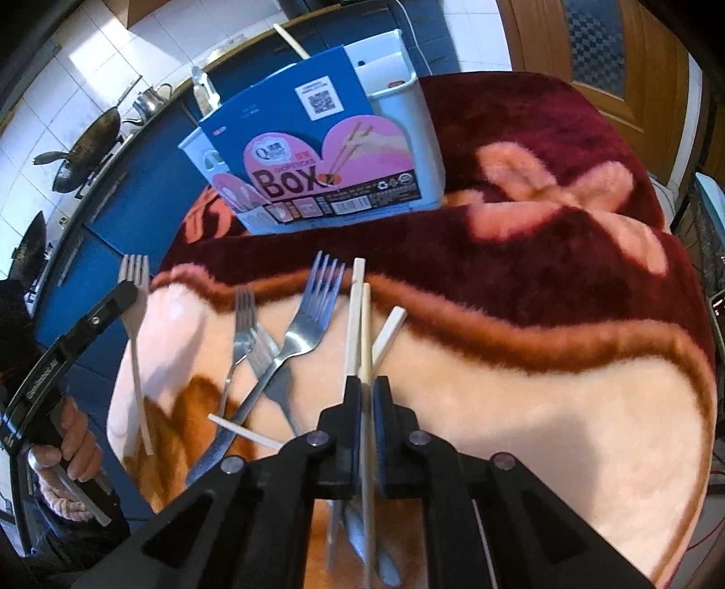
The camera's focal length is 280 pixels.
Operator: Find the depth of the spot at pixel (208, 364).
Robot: 0.193 m
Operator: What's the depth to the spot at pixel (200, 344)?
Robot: 0.207 m
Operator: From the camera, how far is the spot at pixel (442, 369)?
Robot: 0.128 m
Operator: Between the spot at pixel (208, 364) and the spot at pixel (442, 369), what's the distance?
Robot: 0.173 m
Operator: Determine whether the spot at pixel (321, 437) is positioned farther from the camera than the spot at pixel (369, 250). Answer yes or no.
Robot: No
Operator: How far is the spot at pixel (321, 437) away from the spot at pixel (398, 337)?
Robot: 0.077 m
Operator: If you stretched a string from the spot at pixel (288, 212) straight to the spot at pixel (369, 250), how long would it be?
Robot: 0.077 m
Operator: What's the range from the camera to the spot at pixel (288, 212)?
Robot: 0.201 m
